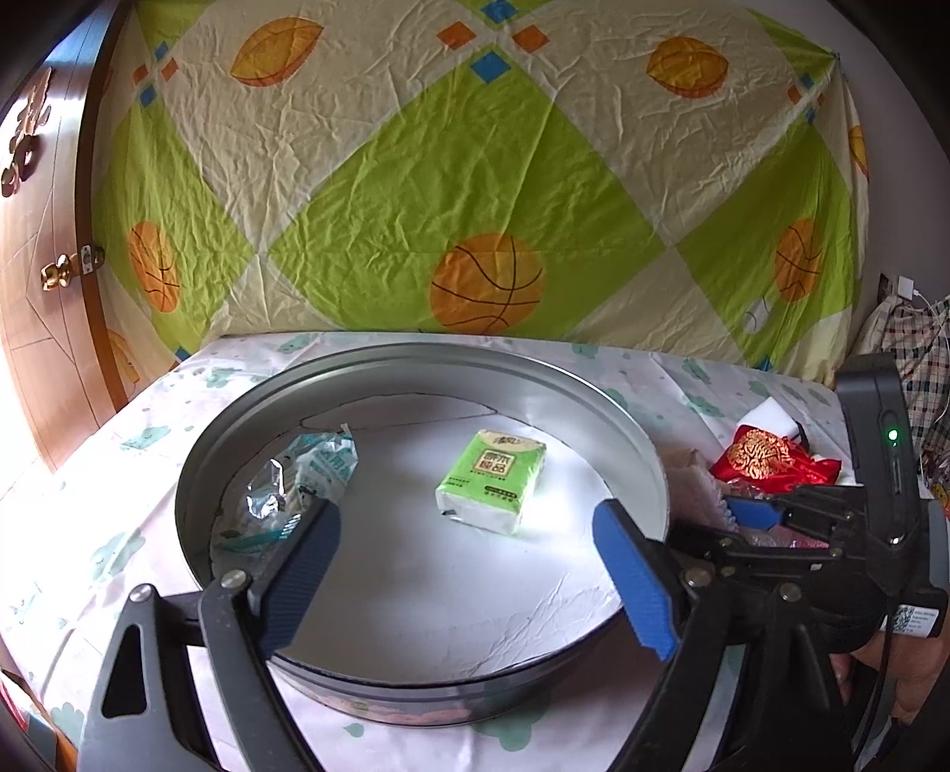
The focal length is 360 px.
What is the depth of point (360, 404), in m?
0.31
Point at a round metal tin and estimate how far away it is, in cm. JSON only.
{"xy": [202, 468], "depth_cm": 17.3}
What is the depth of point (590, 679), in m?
0.13
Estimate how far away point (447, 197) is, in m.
0.38
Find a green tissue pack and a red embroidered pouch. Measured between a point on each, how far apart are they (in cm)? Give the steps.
Green tissue pack: at (491, 479), depth ≈ 20.8 cm
Red embroidered pouch: at (766, 460), depth ≈ 21.3 cm
Offset across the image ≈ 22.6 cm
Depth offset = 21.3 - 20.8 = 0.5 cm
Total distance = √(offset across the image² + depth offset²) = √(22.6² + 0.5²) = 22.6 cm
